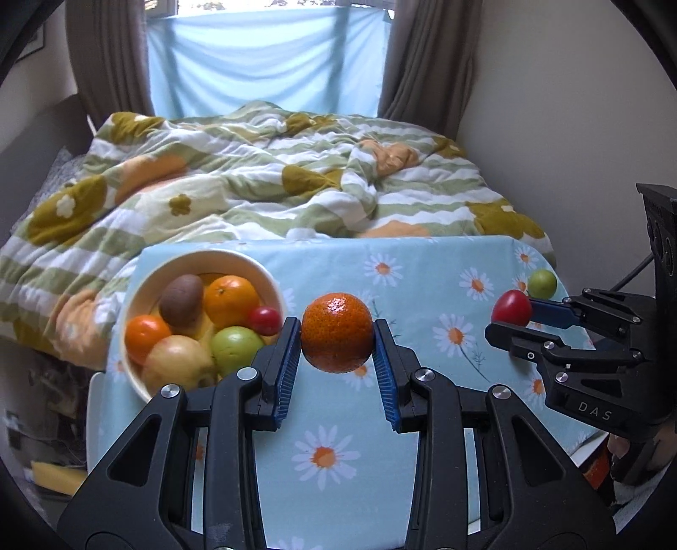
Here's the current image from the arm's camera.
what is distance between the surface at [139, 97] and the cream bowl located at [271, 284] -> roughly 140.3 centimeters
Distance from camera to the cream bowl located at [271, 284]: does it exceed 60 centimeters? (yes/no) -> no
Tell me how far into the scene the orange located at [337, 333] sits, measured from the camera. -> roughly 10.3 centimeters
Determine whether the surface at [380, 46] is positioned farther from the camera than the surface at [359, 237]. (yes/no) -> yes
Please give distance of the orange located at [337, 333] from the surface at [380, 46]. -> roughly 154.1 centimeters
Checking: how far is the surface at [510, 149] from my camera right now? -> roughly 85.9 centimeters
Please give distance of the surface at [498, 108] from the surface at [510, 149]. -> roughly 20.8 centimeters
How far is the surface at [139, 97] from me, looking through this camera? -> roughly 85.3 centimeters
